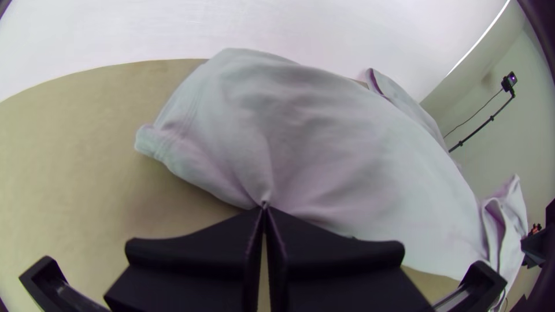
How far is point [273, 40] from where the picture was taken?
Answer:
19.6 cm, roughly.
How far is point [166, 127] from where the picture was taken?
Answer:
12.1 cm, roughly.
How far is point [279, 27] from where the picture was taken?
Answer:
18.4 cm, roughly.
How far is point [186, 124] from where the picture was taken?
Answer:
12.5 cm, roughly.
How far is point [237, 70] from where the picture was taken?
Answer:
14.7 cm, roughly.
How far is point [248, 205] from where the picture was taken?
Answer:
11.4 cm, roughly.
